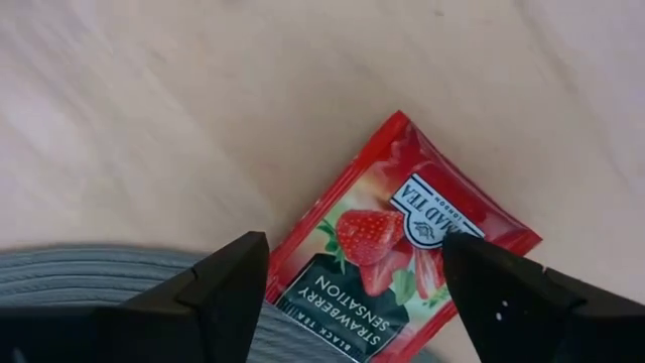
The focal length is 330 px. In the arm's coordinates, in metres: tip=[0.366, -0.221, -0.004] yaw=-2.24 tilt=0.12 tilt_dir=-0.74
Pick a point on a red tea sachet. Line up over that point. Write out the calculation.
Red tea sachet: at (396, 255)
Going straight down, the gripper lands at: (356, 239)
Error right in the image ≈ 0.011 m
Error up in the image ≈ 0.000 m
Image right, in the arm's axes = (cos(yaw), sin(yaw)) = (cos(-2.24), sin(-2.24)) = (-0.620, -0.784)
Image up, in the arm's axes = (-sin(yaw), cos(yaw)) = (0.784, -0.620)
Move = error right · image right + error up · image up = 0.011 · (-0.620, -0.784) + 0.000 · (0.784, -0.620) = (-0.007, -0.009) m
Goal = tip + move = (0.366, -0.221) + (-0.007, -0.009) = (0.359, -0.230) m
Distance to move = √((-0.007)² + (-0.009)²) = 0.011 m
Lined up already (within 0.02 m)? 0.011 < 0.02, so yes
